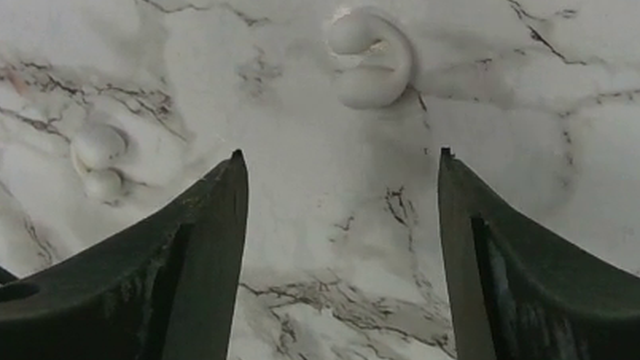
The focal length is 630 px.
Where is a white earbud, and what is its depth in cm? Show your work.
Pixel: (368, 86)
Opposite edges: (363, 10), (380, 107)
Apparent size = √((380 - 363)² + (107 - 10)²) = 98 px
Physical size ≈ 3.0 cm
Distance = focal length · physical size / apparent size = 630 · 3.0 / 98 = 19.3 cm
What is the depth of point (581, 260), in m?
0.088
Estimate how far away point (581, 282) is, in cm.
7.8
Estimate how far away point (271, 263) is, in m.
0.221
